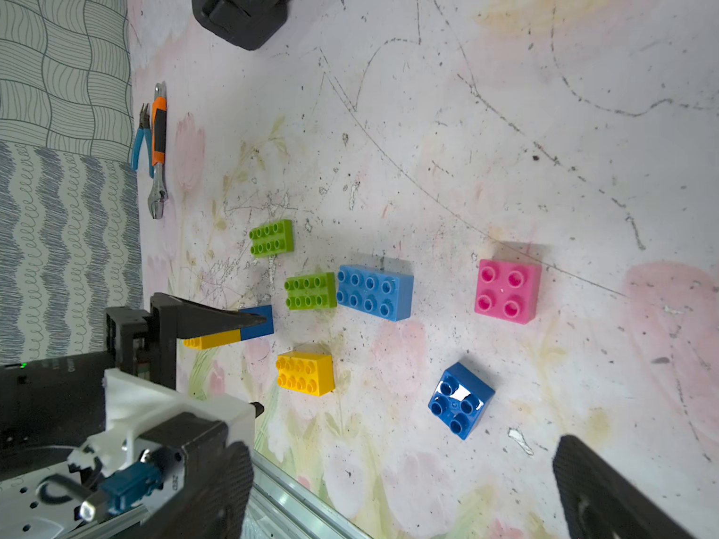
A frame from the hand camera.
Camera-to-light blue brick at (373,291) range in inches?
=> Looks like 9.8 inches.
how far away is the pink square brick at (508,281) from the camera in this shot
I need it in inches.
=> 7.1 inches or so.
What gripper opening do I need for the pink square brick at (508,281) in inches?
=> Approximately 1.3 inches.
